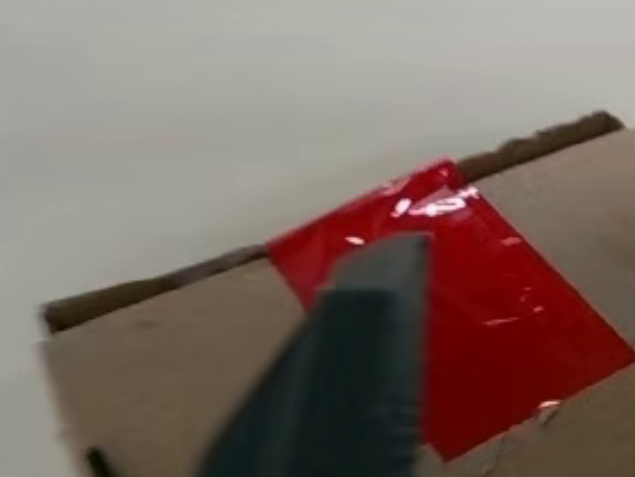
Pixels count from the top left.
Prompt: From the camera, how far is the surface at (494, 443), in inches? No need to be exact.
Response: roughly 5 in

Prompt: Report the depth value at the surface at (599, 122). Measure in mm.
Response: roughly 191 mm

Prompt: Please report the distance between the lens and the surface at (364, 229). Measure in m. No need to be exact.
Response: roughly 0.17 m

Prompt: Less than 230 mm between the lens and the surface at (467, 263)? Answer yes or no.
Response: yes

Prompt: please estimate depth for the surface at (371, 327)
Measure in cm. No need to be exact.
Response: roughly 7 cm

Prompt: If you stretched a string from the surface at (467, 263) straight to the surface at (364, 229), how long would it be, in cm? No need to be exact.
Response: roughly 2 cm

